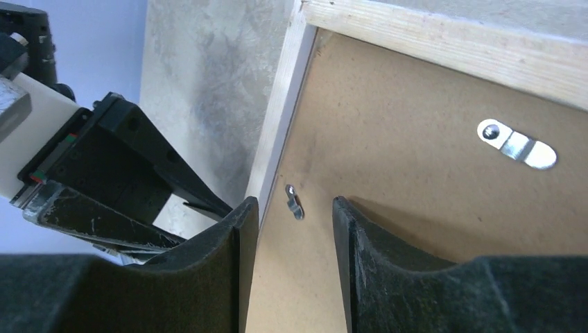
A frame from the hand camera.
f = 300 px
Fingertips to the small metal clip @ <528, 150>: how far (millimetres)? 95 mm
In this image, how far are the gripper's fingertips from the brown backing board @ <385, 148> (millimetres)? 50 mm
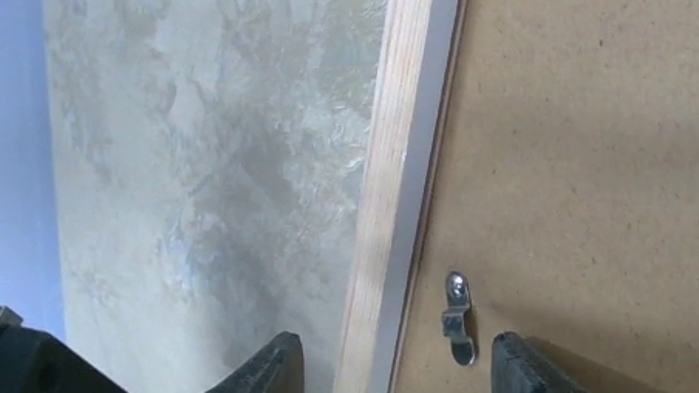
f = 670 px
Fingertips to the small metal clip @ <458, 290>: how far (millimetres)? 27 mm
